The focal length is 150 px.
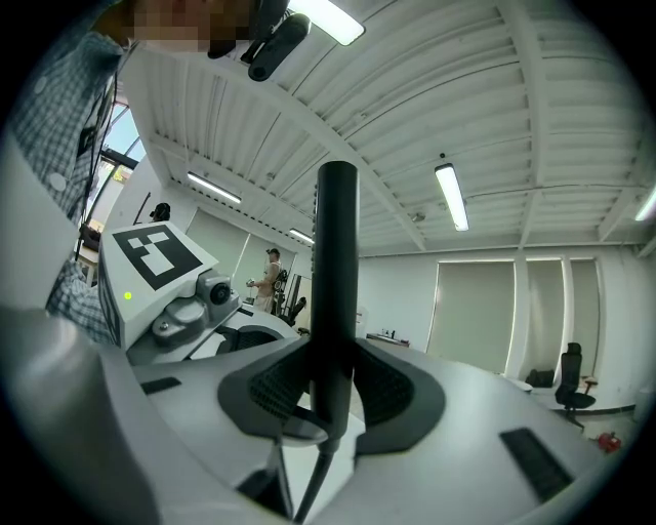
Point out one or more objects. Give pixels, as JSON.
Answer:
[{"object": "wand", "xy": [335, 277]}]

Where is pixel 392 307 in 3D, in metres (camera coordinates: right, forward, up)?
(1.476, 3.438, -1.136)

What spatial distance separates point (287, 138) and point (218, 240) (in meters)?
3.747

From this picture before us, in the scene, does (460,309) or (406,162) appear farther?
(460,309)

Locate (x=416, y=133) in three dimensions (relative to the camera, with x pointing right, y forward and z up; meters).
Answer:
(0.871, 1.170, 1.266)

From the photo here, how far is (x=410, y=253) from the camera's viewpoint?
3570 mm

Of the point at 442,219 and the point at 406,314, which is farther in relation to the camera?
the point at 406,314

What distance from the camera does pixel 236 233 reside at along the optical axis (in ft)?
13.948

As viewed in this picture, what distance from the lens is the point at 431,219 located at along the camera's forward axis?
238.7 cm

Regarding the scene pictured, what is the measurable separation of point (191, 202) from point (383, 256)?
5697mm

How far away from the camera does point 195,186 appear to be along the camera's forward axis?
3085mm

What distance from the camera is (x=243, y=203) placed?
11.753 feet

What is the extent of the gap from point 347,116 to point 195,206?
4614 millimetres

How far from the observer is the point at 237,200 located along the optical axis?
106.30 inches

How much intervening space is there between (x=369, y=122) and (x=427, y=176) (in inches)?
39.12

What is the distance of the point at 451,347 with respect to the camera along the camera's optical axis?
2.292m

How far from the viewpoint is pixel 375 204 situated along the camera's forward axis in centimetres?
247.5

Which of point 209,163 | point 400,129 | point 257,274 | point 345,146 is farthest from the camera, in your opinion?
point 257,274
